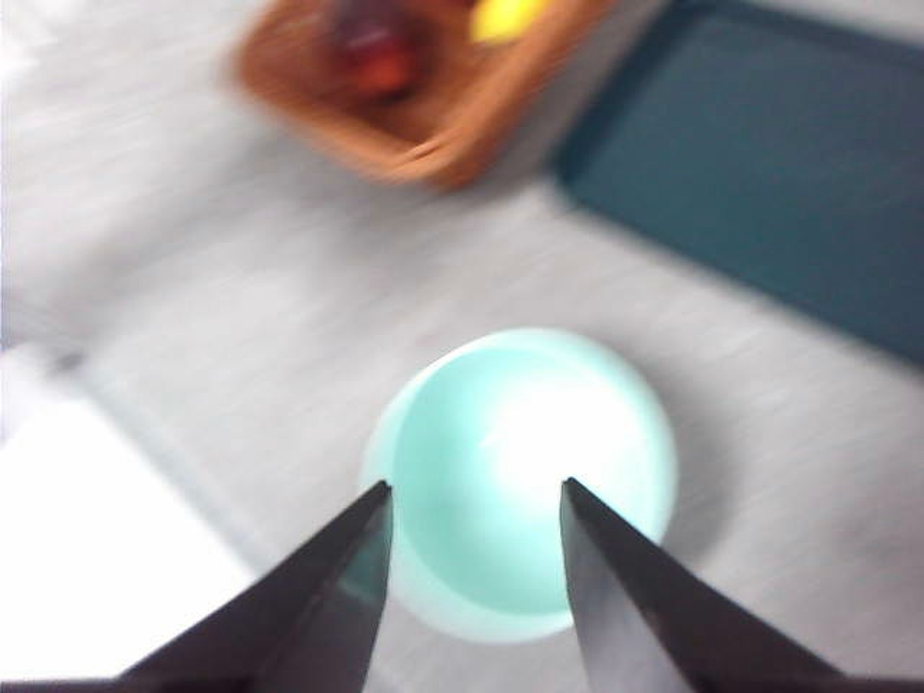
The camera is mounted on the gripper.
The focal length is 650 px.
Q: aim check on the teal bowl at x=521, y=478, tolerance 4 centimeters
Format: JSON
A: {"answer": false}
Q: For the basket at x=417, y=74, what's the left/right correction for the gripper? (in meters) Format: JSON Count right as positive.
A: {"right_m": -0.04}
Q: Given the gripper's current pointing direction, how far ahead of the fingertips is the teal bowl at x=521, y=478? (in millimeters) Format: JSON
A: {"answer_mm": 163}
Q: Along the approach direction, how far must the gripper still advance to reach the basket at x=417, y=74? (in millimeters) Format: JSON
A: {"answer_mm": 343}
